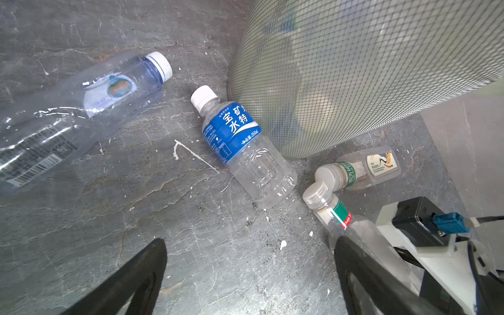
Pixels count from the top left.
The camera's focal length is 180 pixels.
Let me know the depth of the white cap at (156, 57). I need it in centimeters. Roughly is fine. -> 21
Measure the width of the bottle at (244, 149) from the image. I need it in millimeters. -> 60
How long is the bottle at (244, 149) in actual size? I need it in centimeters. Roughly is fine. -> 16
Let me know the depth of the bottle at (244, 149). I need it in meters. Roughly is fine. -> 0.20
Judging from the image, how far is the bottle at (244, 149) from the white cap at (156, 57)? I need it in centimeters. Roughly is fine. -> 15
